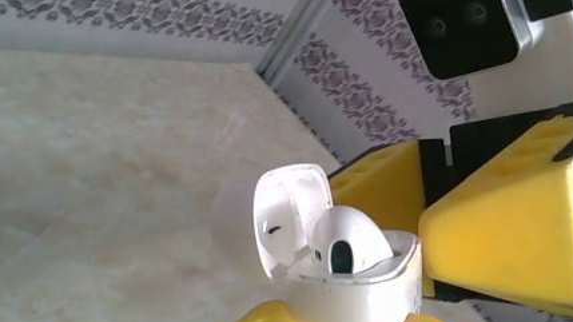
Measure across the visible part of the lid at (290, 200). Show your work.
True size: about 1.7 cm
Edges: (286, 165), (298, 254)
Size in the image = sqrt((298 - 286)^2 + (254 - 165)^2) = 90 px
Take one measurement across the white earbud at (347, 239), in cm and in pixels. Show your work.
True size: about 1.3 cm
Edges: (314, 256), (376, 225)
Size in the image = sqrt((376 - 314)^2 + (256 - 225)^2) = 69 px
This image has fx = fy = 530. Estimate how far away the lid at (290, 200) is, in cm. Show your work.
Distance from the camera = focal length * true size / size in the image = 530 * 1.7 / 90 = 10.0 cm
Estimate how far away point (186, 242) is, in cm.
53.8
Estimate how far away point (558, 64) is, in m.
0.19
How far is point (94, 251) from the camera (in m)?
0.47
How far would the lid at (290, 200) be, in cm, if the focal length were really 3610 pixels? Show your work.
Distance from the camera = focal length * true size / size in the image = 3610 * 1.7 / 90 = 68.2 cm
